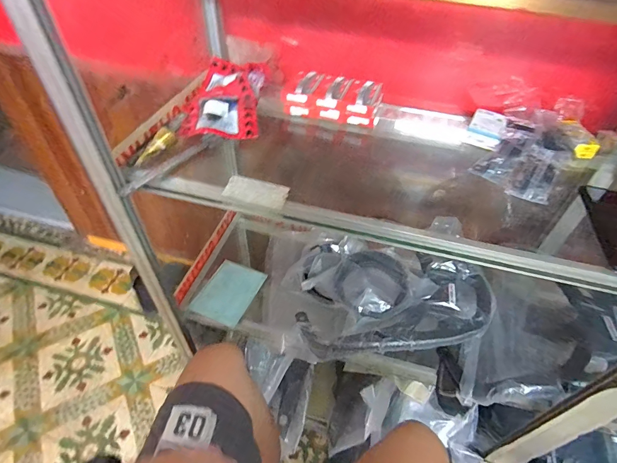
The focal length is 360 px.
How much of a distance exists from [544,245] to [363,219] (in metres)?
0.529

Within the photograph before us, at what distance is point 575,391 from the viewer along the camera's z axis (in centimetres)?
57.0

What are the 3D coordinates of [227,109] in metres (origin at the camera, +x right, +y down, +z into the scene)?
(-0.137, -0.208, 0.613)

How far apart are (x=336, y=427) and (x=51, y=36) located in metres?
0.997

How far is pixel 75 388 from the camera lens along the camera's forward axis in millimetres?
1107

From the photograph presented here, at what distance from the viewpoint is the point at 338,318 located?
743 mm

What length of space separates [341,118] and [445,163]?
0.500 metres

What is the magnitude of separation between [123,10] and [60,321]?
45.31 inches

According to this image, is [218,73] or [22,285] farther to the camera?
[22,285]

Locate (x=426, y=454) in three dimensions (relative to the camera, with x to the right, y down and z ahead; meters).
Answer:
(0.186, 0.347, 0.545)

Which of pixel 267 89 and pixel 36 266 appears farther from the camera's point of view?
pixel 36 266

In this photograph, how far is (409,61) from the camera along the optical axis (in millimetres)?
883

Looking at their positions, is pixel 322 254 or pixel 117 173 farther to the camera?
pixel 322 254

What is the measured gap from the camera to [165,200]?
112.3 centimetres

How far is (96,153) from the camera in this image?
1.536 feet

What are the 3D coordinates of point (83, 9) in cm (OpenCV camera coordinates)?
(-26.3, -26.1, 42.9)

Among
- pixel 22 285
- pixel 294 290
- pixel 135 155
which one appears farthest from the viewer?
pixel 22 285

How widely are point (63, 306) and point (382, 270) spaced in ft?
3.813

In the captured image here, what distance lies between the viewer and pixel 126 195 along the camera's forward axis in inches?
19.50

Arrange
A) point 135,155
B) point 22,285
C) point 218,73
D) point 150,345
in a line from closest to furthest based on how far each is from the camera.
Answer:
point 135,155
point 218,73
point 150,345
point 22,285

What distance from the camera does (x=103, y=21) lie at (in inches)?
18.06

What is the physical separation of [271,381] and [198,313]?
34.8cm

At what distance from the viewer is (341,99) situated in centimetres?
62.2
